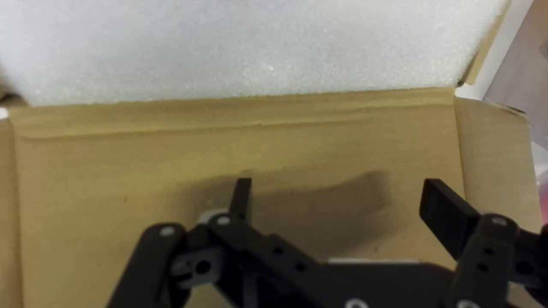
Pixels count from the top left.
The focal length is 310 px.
[INFO] camera-to-point <251, 209> distance: 15.4 cm
[INFO] depth to point <227, 21>: 14.3 cm
[INFO] viewer distance to point <154, 92>: 15.9 cm
[INFO] sensor-to-point <11, 73> distance: 13.6 cm
[INFO] farther from viewpoint point <471, 165> vs point <113, 254>: point <471, 165>
